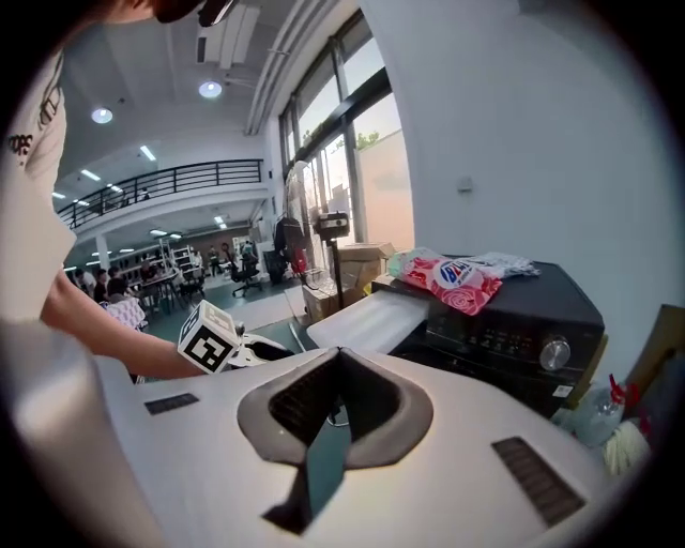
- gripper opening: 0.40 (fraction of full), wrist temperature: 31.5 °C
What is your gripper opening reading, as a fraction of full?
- 0.40
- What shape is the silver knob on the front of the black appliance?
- round
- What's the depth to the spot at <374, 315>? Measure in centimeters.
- ~39 centimetres
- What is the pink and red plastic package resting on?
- the black machine
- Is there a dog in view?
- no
